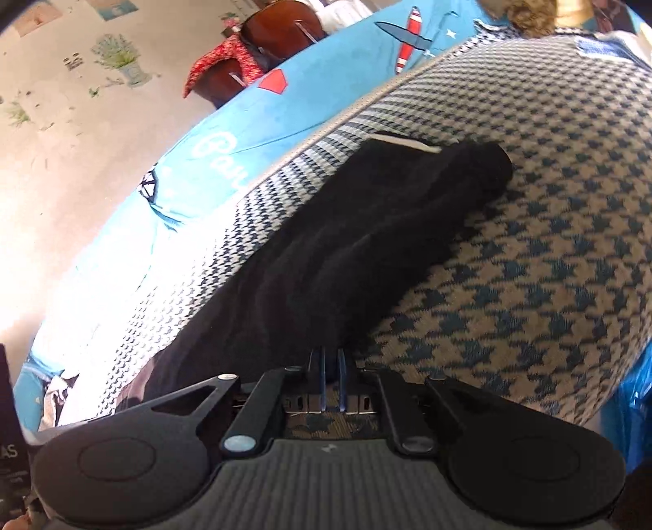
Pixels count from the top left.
Question: Determine the distance from point (182, 65) to point (357, 129). I need it in cm. Answer in JSON.
Answer: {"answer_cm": 168.4}

Question: distance from camera to point (357, 129)? I need it in cm. Answer in JSON.
Answer: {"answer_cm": 43.0}

Question: Which is the more distant of point (142, 290) and point (418, 230)? Answer in JSON.
Answer: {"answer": "point (142, 290)"}

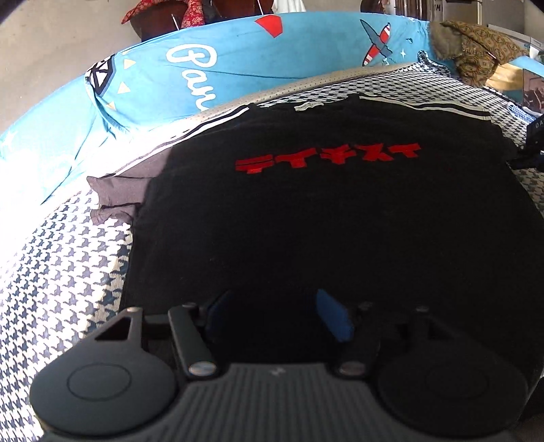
Question: Determine the distance from point (480, 129) to point (286, 118). I need it in cm. Answer in JSON.
Answer: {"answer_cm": 30.2}

Question: distance from camera to point (286, 118)? I need it in cm. Answer in JSON.
Answer: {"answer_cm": 31.6}

Question: Which is the more distant of point (424, 256) and point (264, 222)? Answer in JSON.
Answer: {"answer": "point (264, 222)"}

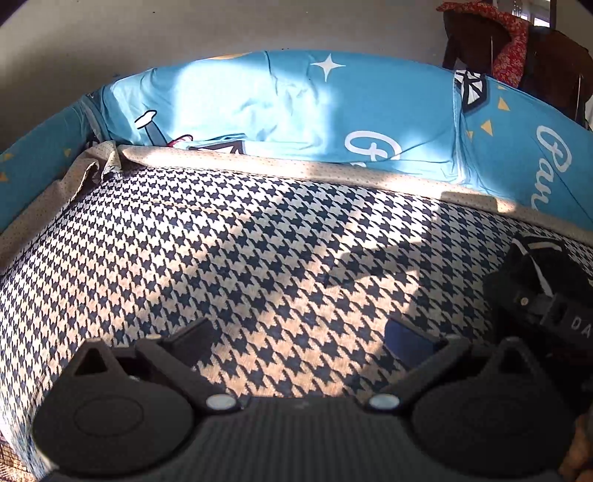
Question: Determine the distance from point (202, 252) to point (412, 68). I need it in cm. Answer in JSON.
Answer: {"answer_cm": 36.2}

Question: distance from camera to point (218, 129)? I need it in cm. Answer in JSON.
Answer: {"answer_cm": 39.1}

